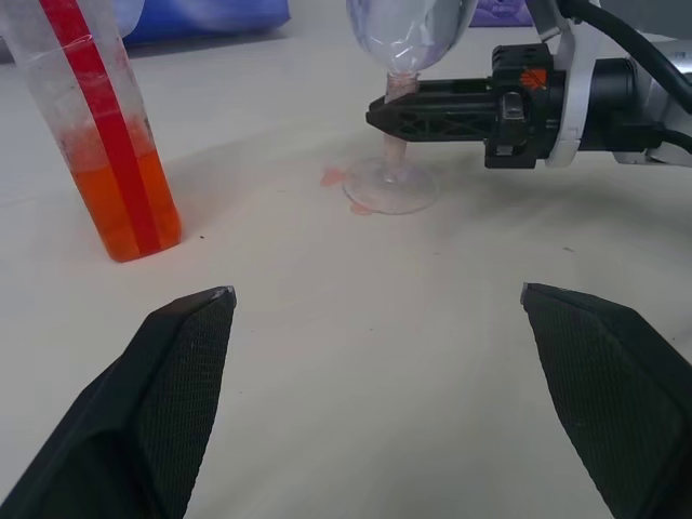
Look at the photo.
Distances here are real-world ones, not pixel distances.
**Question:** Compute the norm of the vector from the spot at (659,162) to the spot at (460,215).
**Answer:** 10.9 centimeters

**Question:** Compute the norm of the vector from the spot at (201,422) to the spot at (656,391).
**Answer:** 7.5 centimeters

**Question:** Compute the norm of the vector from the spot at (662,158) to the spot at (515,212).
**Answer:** 8.4 centimeters

